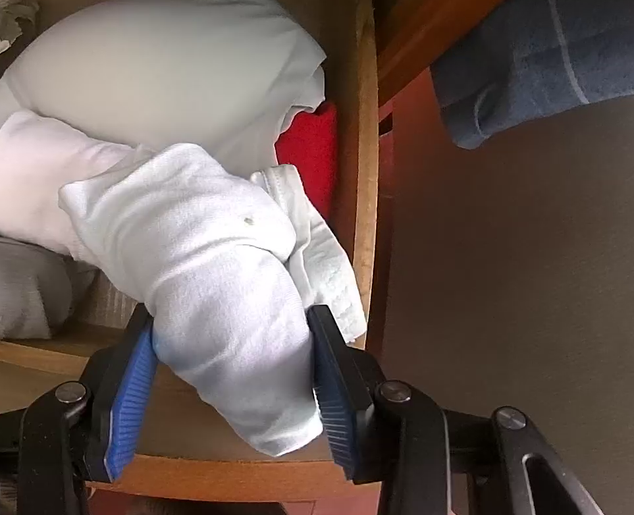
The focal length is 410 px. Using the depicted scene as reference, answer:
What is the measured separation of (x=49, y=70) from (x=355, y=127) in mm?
150

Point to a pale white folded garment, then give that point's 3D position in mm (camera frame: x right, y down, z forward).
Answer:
[214,263], at (-25, 2, 99)

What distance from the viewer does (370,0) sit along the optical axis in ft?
0.594

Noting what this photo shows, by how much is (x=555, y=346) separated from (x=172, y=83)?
247 millimetres

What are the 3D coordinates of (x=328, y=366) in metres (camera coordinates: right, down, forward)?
(0.004, 0.026, 0.097)

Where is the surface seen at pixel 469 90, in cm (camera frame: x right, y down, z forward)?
(8.2, -8.1, 18.6)

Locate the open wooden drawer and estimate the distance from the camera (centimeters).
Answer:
[358,132], 17.8 centimeters

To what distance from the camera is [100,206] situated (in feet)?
0.330

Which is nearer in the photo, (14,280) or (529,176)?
(14,280)

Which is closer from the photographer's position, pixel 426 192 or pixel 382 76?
pixel 382 76

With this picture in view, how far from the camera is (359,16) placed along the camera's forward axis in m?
0.180

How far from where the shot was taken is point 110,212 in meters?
0.101

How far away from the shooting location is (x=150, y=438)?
107 mm

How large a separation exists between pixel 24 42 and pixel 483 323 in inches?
14.17

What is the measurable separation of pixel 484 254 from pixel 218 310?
0.235 m

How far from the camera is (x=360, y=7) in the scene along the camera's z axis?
7.06 inches

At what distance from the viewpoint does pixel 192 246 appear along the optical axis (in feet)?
0.322

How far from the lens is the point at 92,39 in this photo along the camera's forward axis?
14.7 cm

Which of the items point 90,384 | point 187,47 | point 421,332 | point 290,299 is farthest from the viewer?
point 421,332
